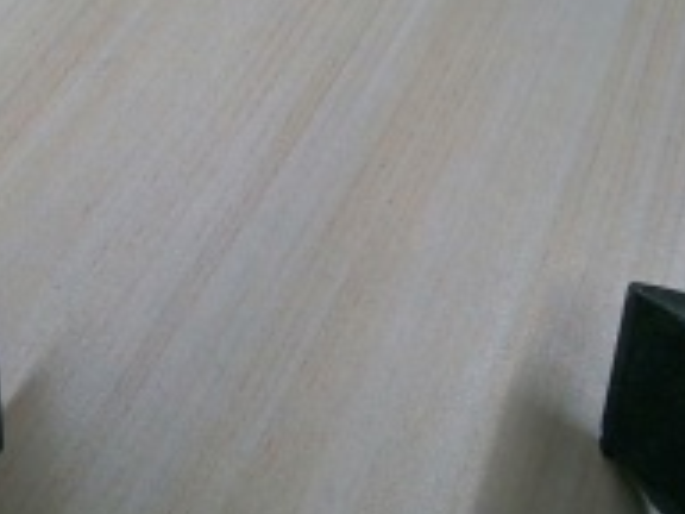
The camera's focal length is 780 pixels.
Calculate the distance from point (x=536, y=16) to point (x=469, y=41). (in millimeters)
15mm
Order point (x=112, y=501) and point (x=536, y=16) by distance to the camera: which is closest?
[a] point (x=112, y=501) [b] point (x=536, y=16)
a
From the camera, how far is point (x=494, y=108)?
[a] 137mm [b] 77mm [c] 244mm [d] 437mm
a
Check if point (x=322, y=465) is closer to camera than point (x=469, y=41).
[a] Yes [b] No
a
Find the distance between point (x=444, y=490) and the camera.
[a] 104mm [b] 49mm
a
